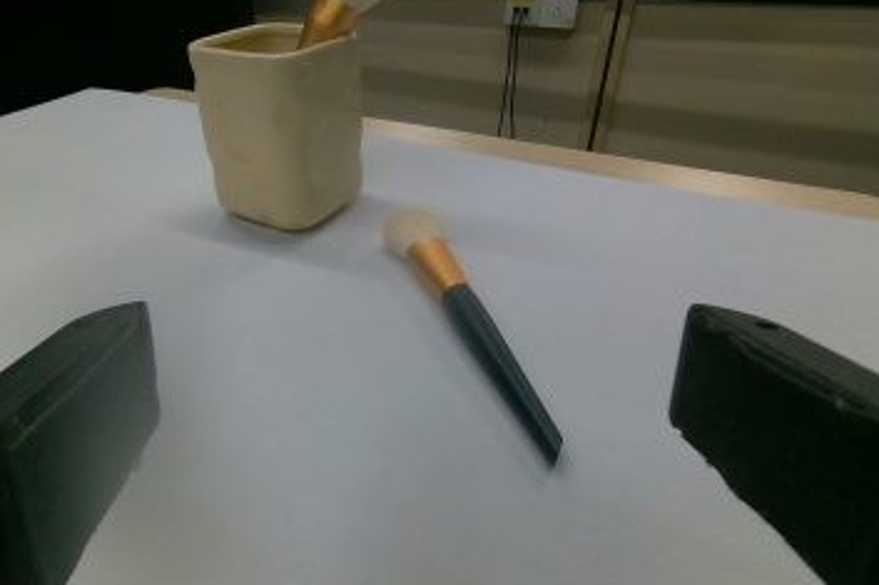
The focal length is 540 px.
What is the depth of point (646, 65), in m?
1.311
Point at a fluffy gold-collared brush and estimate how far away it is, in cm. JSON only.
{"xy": [414, 242], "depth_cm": 30.2}
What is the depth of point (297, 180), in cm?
31.8
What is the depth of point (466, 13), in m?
1.425
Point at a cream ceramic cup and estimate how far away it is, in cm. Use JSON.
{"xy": [280, 93], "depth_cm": 28.7}
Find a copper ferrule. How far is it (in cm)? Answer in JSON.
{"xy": [332, 18], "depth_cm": 30.7}
